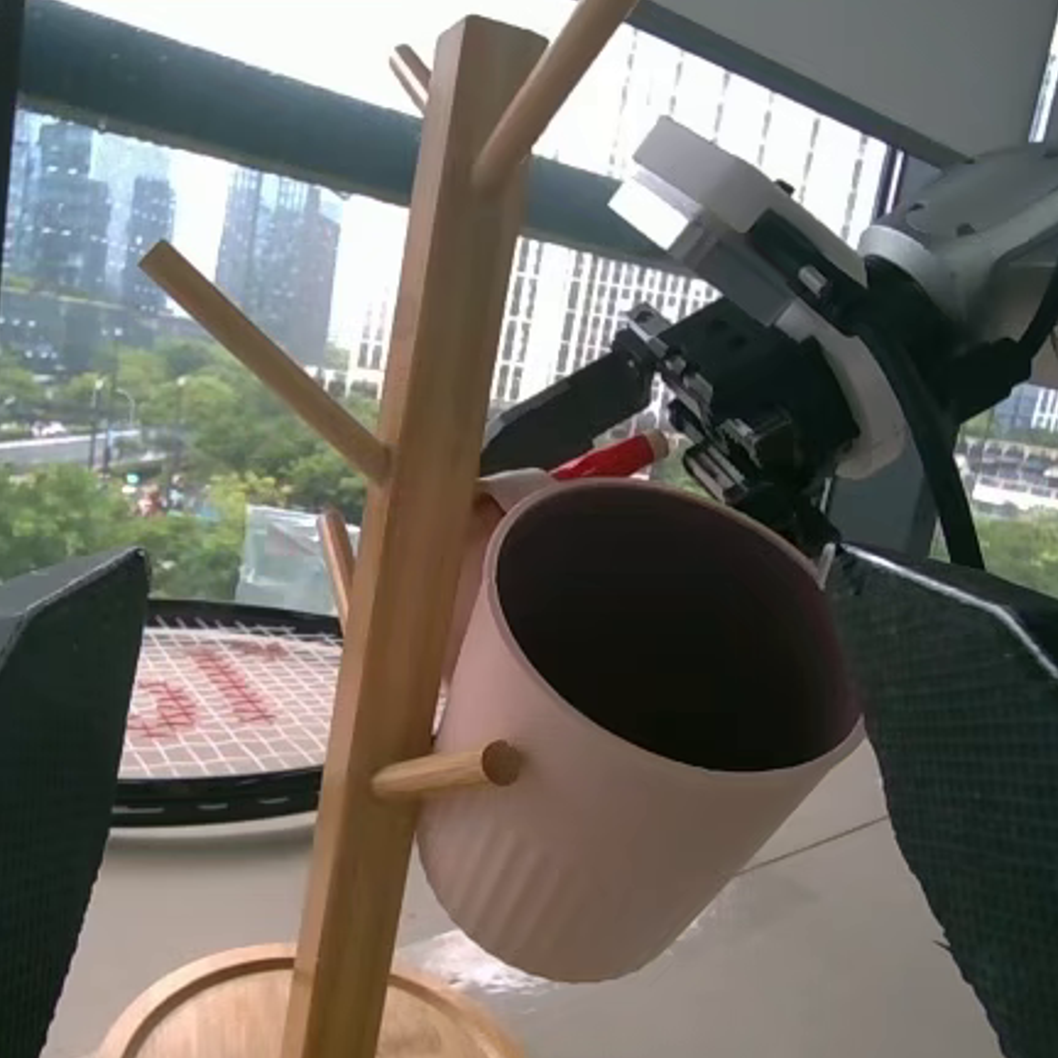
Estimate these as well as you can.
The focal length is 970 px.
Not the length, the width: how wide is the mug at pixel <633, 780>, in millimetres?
71
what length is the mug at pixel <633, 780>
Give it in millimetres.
107
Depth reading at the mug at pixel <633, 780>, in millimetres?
163
